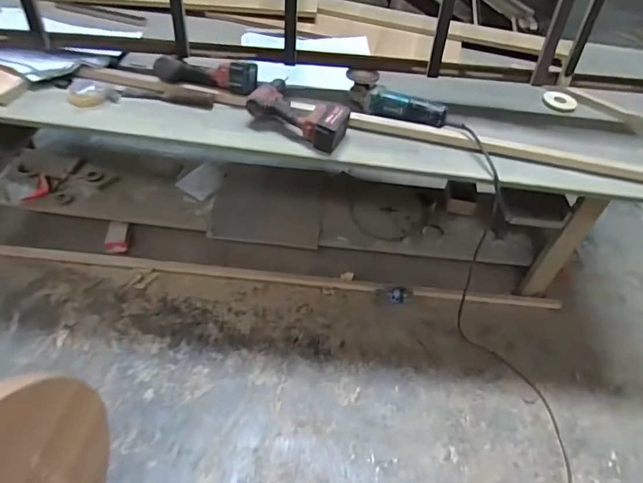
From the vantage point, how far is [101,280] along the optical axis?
1621 mm

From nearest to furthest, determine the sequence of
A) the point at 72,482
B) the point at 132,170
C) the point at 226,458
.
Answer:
the point at 72,482
the point at 226,458
the point at 132,170

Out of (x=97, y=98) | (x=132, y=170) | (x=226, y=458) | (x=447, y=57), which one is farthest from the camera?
(x=132, y=170)

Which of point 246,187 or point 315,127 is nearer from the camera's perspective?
point 315,127

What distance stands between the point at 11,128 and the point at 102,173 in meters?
0.38

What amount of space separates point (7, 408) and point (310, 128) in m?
0.78

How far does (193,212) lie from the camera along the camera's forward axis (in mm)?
1730

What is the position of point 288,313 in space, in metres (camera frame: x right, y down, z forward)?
(-0.117, 0.258, 1.630)

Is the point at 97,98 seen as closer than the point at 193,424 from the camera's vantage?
Yes

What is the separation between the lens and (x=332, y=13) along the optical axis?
152.2cm

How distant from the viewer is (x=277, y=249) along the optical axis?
172.8 cm

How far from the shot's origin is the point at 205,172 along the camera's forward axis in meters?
1.83

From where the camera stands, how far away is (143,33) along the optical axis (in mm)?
1383

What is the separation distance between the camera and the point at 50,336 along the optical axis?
4.838ft

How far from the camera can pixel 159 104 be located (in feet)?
3.86

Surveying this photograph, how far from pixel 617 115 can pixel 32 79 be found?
62.14 inches

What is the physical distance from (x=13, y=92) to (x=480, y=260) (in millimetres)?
1581

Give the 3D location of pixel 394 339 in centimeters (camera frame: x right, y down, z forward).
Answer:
(25.7, 34.5, 160.8)

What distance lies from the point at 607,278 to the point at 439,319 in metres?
0.83

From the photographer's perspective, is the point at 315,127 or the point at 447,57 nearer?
the point at 315,127

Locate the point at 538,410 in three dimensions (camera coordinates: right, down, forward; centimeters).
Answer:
(69.8, 54.3, 146.3)

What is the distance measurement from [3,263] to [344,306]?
47.00 inches

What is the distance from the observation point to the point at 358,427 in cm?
139.5
